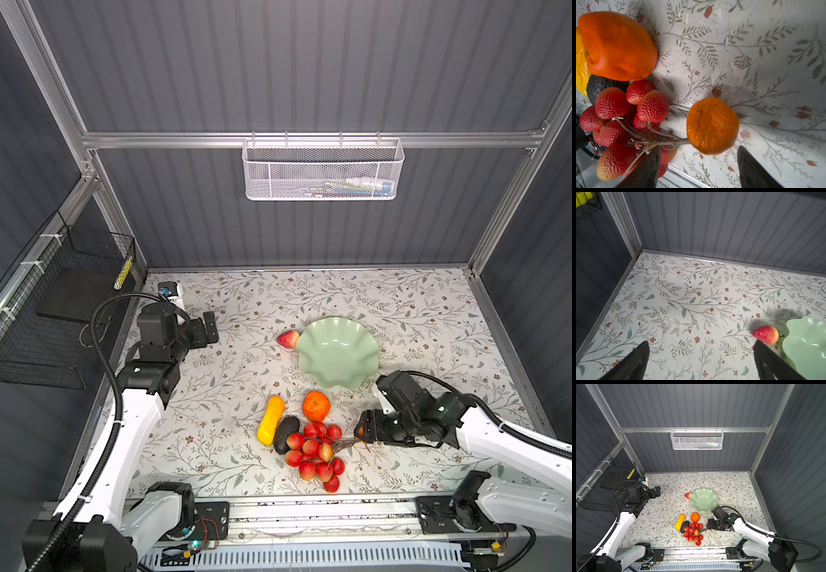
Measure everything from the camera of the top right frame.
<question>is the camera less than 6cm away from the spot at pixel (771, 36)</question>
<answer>Nope.</answer>
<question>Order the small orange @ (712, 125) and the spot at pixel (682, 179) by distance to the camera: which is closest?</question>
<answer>The small orange @ (712, 125).</answer>
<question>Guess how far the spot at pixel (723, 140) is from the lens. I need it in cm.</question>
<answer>~9cm.</answer>
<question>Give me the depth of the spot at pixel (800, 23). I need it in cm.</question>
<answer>~8cm.</answer>
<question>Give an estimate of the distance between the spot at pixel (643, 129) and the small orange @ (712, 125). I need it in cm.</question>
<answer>~11cm.</answer>
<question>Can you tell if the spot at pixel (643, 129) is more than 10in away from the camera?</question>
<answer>Nope.</answer>
